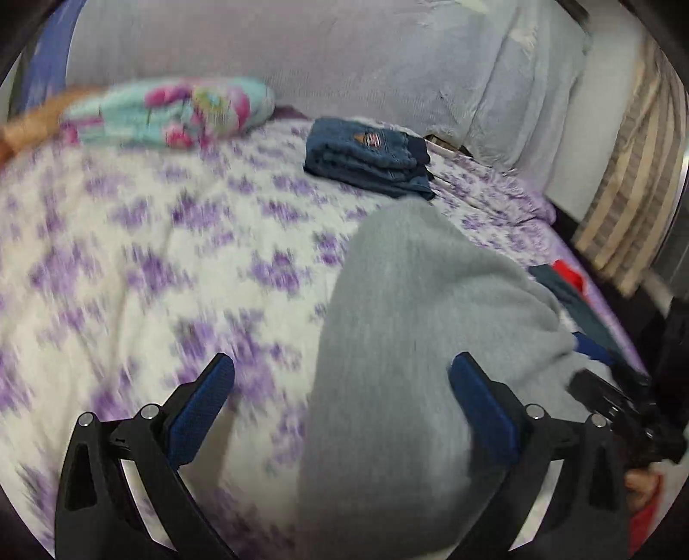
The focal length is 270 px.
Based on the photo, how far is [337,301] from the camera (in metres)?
0.136

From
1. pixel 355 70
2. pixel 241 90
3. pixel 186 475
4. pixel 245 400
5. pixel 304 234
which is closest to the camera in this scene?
pixel 186 475

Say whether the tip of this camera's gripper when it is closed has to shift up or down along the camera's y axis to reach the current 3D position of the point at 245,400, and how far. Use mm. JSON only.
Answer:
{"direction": "down", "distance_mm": 26}

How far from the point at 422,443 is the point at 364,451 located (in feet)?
0.072

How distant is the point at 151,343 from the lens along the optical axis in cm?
12.2

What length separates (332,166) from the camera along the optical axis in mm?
406

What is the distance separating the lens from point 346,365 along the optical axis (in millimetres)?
108

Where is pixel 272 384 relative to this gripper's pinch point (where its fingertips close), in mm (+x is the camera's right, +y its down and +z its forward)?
(-38, 21, 5)

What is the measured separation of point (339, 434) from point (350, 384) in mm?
21

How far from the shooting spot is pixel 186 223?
0.212 m

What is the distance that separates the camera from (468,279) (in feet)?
0.480

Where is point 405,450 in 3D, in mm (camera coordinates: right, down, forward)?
(24, 63, 83)

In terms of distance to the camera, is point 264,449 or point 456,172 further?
point 456,172

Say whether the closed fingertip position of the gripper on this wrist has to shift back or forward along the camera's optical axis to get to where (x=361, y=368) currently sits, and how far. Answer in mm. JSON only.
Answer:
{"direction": "back", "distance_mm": 25}

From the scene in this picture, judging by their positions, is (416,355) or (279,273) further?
(279,273)

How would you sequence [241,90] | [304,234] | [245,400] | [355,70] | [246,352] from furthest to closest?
[355,70]
[241,90]
[304,234]
[246,352]
[245,400]

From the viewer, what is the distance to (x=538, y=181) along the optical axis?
0.767m

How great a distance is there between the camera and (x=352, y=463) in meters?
0.083

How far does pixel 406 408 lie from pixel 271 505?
76mm

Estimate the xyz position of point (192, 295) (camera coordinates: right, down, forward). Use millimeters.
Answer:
(-101, 9, 160)

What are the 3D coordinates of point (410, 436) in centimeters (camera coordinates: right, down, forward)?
(2.6, 5.8, 8.6)

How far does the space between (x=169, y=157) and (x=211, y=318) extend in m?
0.287

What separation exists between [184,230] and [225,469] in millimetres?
196

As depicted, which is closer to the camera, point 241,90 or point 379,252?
point 379,252

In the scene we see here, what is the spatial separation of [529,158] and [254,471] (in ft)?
3.735

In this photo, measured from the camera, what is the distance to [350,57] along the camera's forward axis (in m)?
0.547

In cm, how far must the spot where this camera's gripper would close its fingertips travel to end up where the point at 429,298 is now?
5.4
